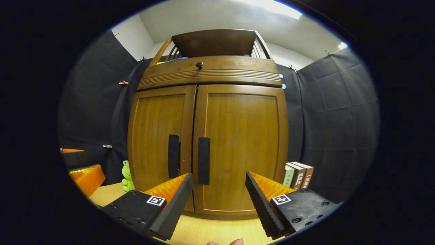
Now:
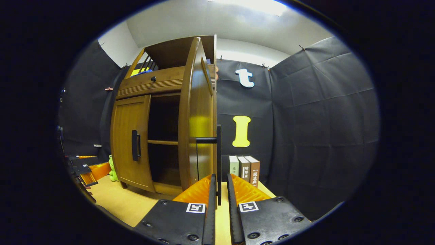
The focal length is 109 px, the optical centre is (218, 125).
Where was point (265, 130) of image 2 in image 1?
[296, 134]
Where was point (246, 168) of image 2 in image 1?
[301, 174]
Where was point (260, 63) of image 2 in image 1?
[287, 64]
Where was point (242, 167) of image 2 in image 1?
[298, 174]
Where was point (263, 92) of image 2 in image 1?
[294, 95]
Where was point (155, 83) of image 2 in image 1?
[202, 71]
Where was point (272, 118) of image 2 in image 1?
[302, 121]
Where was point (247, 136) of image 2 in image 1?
hidden
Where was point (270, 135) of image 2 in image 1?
[300, 140]
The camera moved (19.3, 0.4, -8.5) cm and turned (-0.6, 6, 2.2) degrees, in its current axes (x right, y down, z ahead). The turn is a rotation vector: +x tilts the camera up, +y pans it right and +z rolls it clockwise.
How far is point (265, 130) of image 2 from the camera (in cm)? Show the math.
Same point in image 1: (296, 134)
Lens distortion: too large to triangulate
Estimated depth ≈ 101.6 cm
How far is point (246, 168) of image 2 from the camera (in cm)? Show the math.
Same point in image 1: (301, 174)
Lens distortion: too large to triangulate
Estimated depth ≈ 43.2 cm
